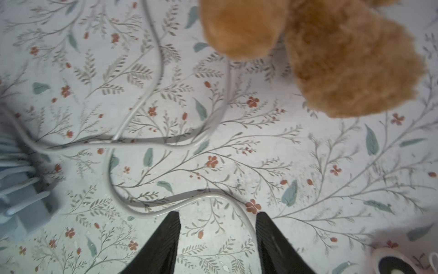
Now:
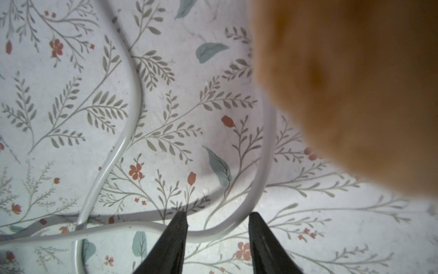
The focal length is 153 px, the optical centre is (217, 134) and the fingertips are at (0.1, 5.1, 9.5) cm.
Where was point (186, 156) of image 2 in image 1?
[183, 103]
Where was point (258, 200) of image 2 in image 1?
[220, 129]
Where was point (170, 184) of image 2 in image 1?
[172, 119]
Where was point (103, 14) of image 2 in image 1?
[145, 22]
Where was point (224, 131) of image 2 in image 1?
[205, 89]
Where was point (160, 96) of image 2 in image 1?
[171, 68]
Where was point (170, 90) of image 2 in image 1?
[177, 65]
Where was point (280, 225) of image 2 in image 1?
[232, 145]
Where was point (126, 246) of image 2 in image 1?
[140, 159]
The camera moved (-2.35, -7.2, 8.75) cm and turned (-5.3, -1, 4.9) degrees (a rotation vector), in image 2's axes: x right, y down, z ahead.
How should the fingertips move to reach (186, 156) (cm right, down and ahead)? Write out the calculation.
Same point in image 1: (183, 103)
Lens distortion: small, but non-square pixels can throw off triangulation
Depth by eye: about 12.1 cm
Right of the camera = (x - centre x) * depth / focal length = (186 - 217) * 12.1 / 153 = -2.5 cm
Down from the camera = (y - centre y) * depth / focal length = (156 - 134) * 12.1 / 153 = 1.7 cm
From the fingertips = (right, down, depth) - fingertips = (-2.5, 1.7, 12.1) - (0.1, 5.1, 9.5) = (-2.6, -3.4, 2.6) cm
Is that point where the fingertips would close? no
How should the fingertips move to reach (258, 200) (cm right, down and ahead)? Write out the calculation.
Same point in image 1: (220, 129)
Lens distortion: small
Without the rotation = (220, 129) rotated by (5.3, 1, -4.9) degrees = (222, 114)
Disparity in y = 114 - 200 = -86 px
Pixels from centre = 114 - 134 = -20 px
Depth = (focal length * move down - pixels from centre * move ahead) / disparity = (153 * (-7.2) - (-20) * 8.75) / (-86) = (-1101.6 - (-175)) / (-86) = -926.6 / (-86) = 10.8 cm
Right of the camera: about 2.9 cm
Down from the camera: about 4.4 cm
From the fingertips = (right, down, depth) - fingertips = (2.9, 4.4, 10.8) - (0.1, 5.1, 9.5) = (2.8, -0.7, 1.3) cm
Is that point where the fingertips would close? maybe
